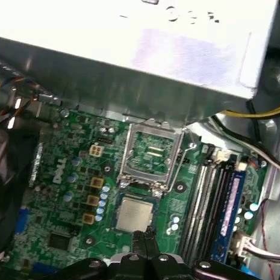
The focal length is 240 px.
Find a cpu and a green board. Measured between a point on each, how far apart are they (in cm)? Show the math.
Cpu: pixel (135, 214), depth ≈ 23.5 cm
Green board: pixel (76, 241), depth ≈ 24.0 cm
Difference across the image ≈ 6.6 cm
Depth difference = 24.0 − 23.5 = 0.5 cm
Total distance = √(difference across the image² + depth difference²) = √(6.6² + 0.5²) = 6.6 cm
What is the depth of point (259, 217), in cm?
24.5
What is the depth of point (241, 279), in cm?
9.6
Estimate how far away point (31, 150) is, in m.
0.186
